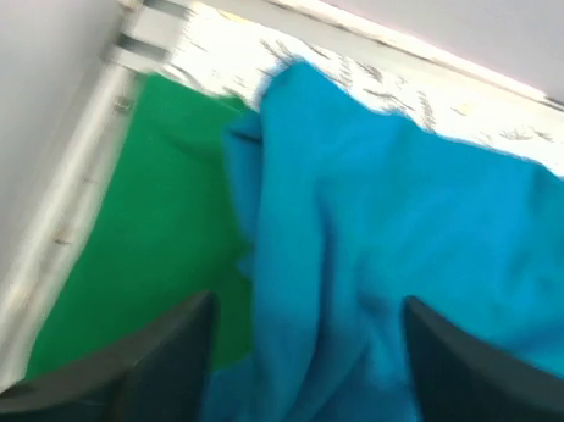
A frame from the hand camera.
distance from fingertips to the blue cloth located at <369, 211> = 5.7 centimetres.
